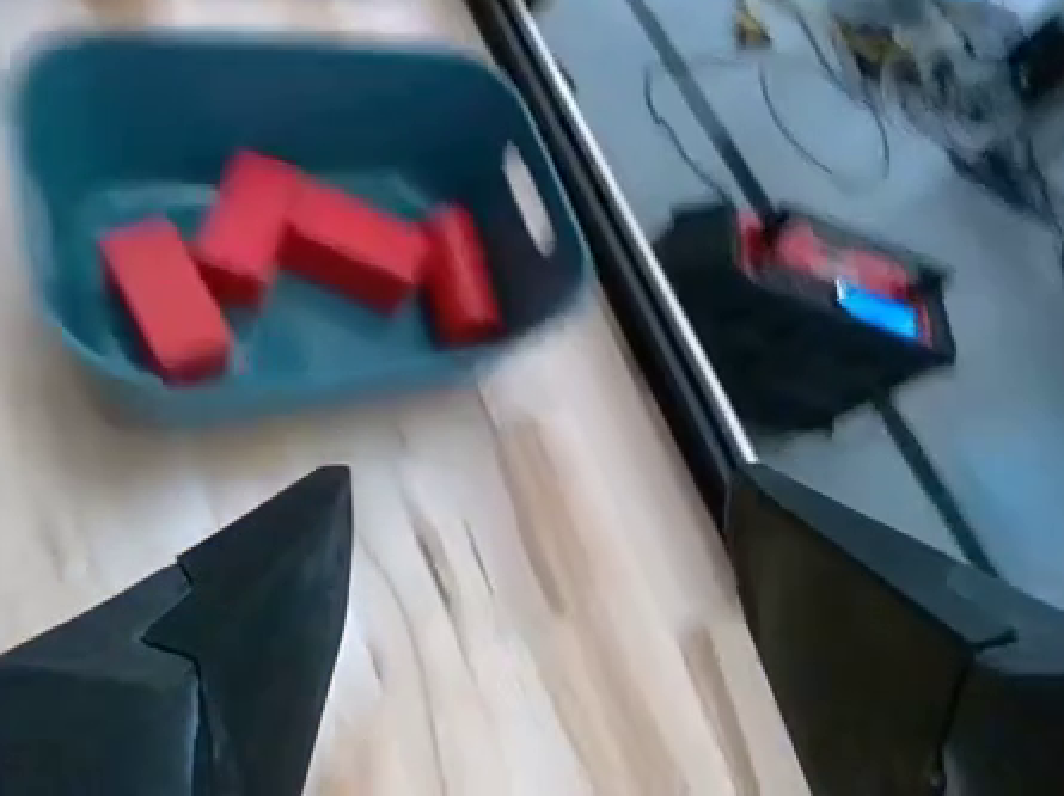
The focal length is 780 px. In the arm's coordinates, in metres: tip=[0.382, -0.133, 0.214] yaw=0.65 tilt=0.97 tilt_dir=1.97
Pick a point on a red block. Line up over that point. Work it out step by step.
Red block: at (149, 266)
Going straight down, the gripper lands at: (286, 722)
Offset right in the image: about -0.079 m
Offset up in the image: about 0.153 m
Image right, in the arm's axes = (cos(yaw), sin(yaw)) = (cos(0.65), sin(0.65)) = (0.796, 0.605)
Image up, in the arm's axes = (-sin(yaw), cos(yaw)) = (-0.605, 0.796)
Move = offset right * image right + offset up * image up = -0.079 * (0.796, 0.605) + 0.153 * (-0.605, 0.796) = (-0.155, 0.074) m
Target = tip + move = (0.382, -0.133) + (-0.155, 0.074) = (0.227, -0.059) m
Distance to move = sqrt((-0.155)^2 + 0.074^2) = 0.172 m
Lined up before moving (within 0.02 m)? 0.172 >= 0.02, so no
